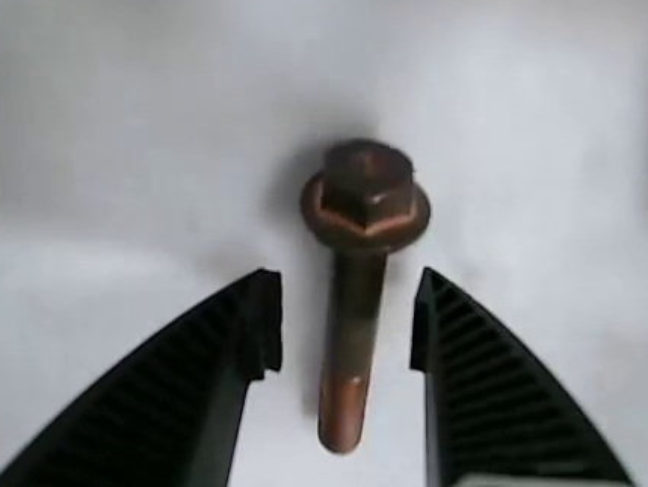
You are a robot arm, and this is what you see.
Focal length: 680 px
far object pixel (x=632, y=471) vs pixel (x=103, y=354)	pixel (x=632, y=471)
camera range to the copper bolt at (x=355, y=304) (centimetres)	12.4
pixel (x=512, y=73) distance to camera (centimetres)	10.6
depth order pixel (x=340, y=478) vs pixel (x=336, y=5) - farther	pixel (x=340, y=478)
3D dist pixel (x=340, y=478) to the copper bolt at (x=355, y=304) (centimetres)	6.4
